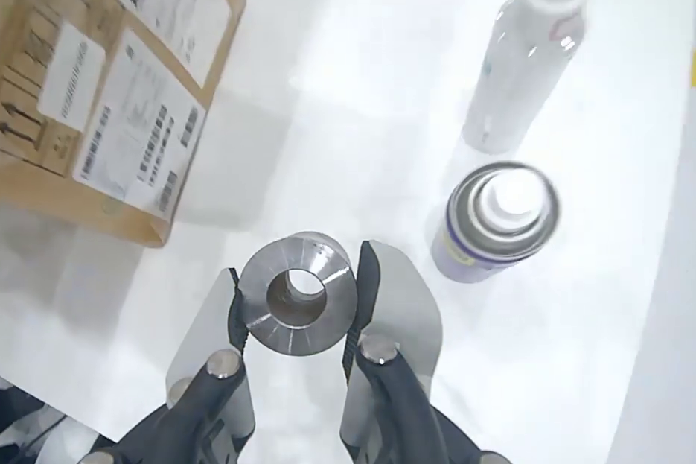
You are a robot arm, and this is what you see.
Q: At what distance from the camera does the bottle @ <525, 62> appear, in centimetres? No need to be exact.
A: 15
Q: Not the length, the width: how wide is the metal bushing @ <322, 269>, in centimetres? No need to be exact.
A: 4
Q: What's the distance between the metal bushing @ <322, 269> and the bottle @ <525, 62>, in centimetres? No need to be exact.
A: 14
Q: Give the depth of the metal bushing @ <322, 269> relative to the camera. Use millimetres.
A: 112
